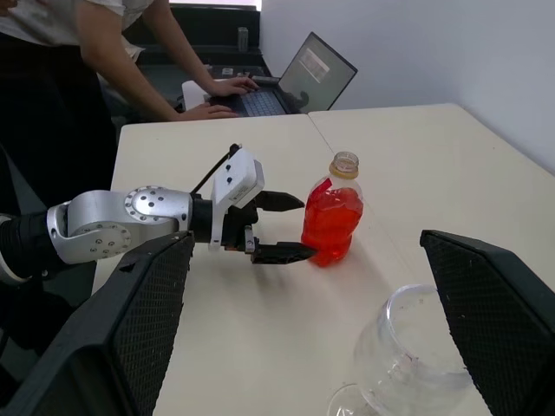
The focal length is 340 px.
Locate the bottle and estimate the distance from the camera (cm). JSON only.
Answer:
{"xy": [334, 217], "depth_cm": 38.5}

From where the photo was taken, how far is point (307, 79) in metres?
1.122

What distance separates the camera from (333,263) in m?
0.448

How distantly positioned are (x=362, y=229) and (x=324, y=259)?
96 millimetres

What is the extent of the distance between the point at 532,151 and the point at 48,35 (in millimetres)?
1122

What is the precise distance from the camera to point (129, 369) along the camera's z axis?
0.205 ft

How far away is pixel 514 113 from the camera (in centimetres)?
68.3

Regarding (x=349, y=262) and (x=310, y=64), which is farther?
(x=310, y=64)

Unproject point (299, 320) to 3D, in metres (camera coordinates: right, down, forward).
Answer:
(0.028, 0.125, 0.386)

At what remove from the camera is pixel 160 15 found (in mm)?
986

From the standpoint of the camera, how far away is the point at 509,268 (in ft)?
0.236

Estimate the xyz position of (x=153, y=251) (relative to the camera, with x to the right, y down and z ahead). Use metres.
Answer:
(-0.028, 0.010, 0.079)

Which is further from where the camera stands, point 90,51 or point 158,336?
point 90,51

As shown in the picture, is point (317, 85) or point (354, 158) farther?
point (317, 85)

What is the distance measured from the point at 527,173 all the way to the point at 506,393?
0.711 m

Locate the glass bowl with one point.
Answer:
(408,351)

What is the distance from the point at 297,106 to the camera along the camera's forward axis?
1.131m

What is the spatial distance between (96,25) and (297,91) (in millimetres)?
611

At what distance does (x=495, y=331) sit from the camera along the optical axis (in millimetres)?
71

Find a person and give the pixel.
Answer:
(130, 52)
